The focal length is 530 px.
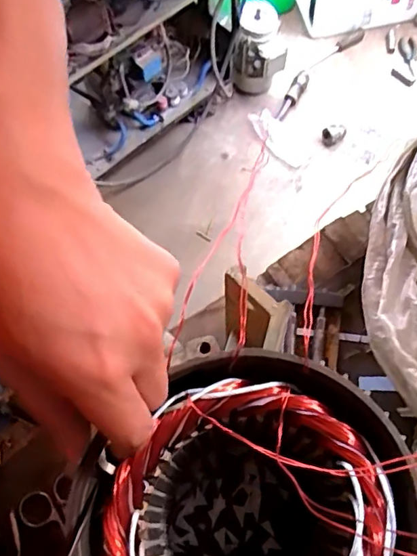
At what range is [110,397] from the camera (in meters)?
0.217

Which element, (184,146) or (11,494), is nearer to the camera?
(11,494)

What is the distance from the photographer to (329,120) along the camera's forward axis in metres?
1.680

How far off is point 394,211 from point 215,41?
132.6 cm

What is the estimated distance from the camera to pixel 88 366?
211 mm

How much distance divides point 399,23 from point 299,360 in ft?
6.275

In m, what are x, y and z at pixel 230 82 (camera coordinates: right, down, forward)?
(0.071, -0.564, 1.673)

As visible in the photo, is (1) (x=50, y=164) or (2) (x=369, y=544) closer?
(1) (x=50, y=164)

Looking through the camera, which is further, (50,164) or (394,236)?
(394,236)

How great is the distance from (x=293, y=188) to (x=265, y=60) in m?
0.360

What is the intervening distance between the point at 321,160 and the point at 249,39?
1.272 ft

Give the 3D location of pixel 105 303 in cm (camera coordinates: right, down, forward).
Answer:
(-4.1, 1.2, 22.0)

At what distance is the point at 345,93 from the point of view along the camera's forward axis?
1.752 m

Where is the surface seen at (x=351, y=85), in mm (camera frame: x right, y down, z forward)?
(461, -599, 1765)

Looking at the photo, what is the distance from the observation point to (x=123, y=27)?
133.8cm

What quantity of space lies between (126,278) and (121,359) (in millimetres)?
36

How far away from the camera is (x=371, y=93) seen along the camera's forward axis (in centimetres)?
174.5

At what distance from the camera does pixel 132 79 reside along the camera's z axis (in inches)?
58.68

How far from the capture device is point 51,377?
21.4 centimetres

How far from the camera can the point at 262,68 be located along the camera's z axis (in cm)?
163.4

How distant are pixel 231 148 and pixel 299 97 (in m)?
0.283

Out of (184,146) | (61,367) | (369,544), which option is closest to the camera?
(61,367)

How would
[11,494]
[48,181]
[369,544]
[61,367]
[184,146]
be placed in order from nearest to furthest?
[61,367] < [48,181] < [369,544] < [11,494] < [184,146]
